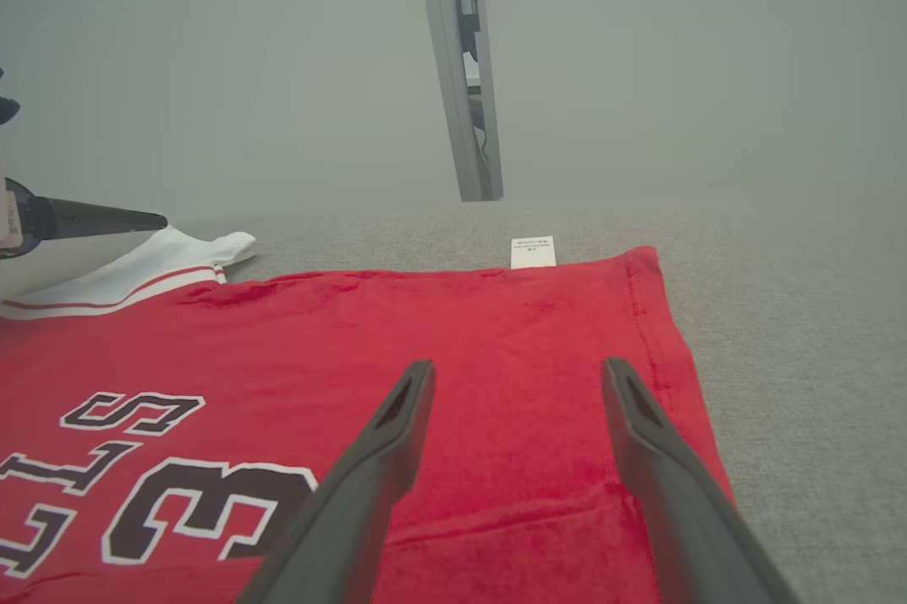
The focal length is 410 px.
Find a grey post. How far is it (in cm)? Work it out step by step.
Pixel: (459, 101)
Edges: (442, 102), (494, 96)
Apparent span = √((494 − 442)² + (102 − 96)²) = 52 px
Physical span ≈ 7.3 cm
Depth = focal length × physical span ÷ apparent span = 410 × 7.3 ÷ 52 = 57.6 cm
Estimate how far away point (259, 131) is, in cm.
62.4
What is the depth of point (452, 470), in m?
0.144
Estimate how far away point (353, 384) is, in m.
0.181
